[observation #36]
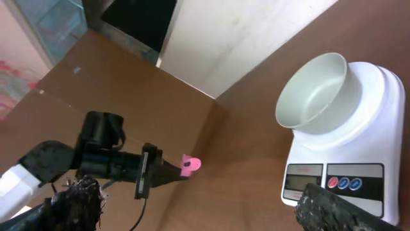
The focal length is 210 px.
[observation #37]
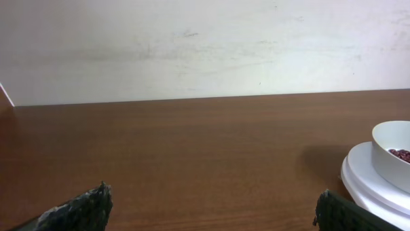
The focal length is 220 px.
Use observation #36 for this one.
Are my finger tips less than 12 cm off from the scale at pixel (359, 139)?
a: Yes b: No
b

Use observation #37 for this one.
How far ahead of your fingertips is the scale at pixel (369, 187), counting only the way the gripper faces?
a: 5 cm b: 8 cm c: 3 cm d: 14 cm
d

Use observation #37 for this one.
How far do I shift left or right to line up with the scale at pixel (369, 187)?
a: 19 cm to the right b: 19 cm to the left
a

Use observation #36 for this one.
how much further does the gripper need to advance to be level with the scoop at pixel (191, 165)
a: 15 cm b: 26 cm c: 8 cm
b

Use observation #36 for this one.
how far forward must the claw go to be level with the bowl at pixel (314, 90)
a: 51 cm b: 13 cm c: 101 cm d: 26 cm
d

